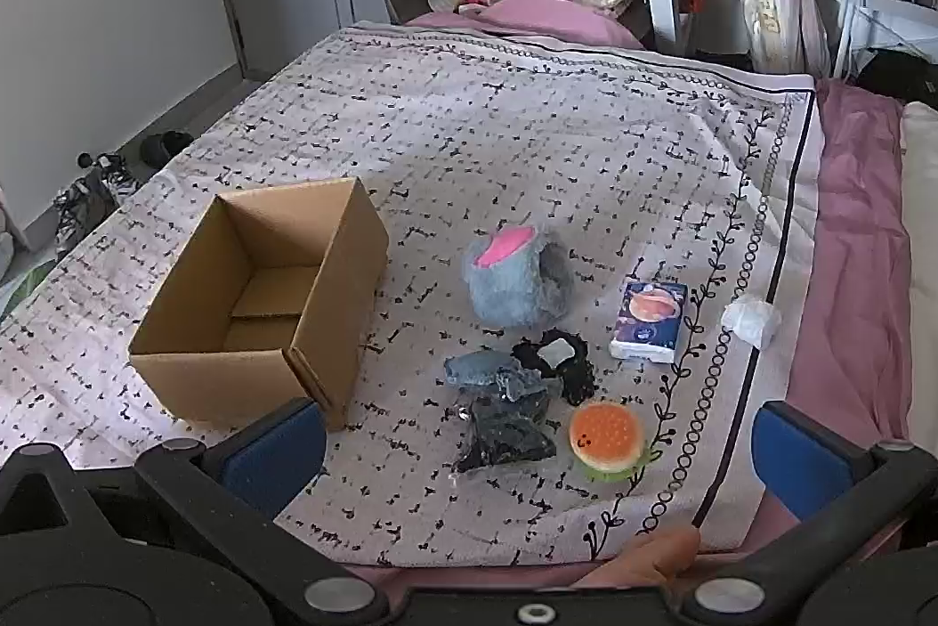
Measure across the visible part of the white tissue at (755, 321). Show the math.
Real size ≈ 4.5 cm
Opposite edges: (727, 306), (776, 333)
Size in pixels = sqrt((776 - 727)^2 + (333 - 306)^2) = 56 px
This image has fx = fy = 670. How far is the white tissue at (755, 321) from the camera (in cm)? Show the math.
Depth = focal length * real size / size in pixels = 670 * 4.5 / 56 = 53.8 cm
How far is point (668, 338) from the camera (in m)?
0.498
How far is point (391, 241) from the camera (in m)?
0.626
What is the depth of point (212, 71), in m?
1.843
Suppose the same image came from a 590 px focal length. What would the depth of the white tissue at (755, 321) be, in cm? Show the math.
Depth = focal length * real size / size in pixels = 590 * 4.5 / 56 = 47.4 cm
